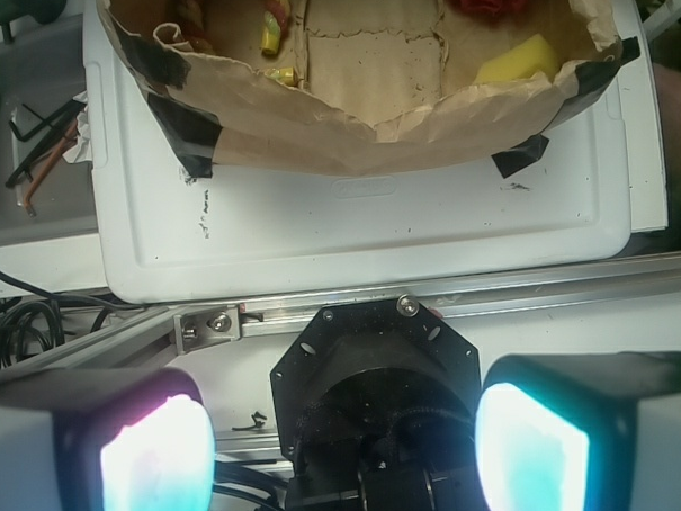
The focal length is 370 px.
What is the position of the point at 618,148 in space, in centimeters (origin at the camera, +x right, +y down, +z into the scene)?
(22.0, -8.5, 28.4)

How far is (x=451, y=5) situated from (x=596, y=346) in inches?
11.16

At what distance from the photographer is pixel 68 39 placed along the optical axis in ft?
0.92

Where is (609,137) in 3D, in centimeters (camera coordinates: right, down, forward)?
(21.2, -9.3, 28.4)

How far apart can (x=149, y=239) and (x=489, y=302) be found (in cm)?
25.6

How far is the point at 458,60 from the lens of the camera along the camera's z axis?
279 millimetres

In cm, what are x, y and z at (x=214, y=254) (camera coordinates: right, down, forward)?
(-9.2, -0.1, 27.0)

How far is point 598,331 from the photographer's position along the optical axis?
0.28 metres

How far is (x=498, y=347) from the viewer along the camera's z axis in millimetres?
277

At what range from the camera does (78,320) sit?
11.13 inches

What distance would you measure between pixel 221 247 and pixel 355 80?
0.523 ft

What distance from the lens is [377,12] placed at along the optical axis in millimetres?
279

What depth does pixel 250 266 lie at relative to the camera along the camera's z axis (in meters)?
0.27

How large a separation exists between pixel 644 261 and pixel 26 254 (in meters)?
0.50

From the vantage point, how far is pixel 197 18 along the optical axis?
0.27 metres

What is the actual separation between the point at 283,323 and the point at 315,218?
3.17 inches

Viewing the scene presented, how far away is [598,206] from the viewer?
281mm

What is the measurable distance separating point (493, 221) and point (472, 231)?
0.02 meters
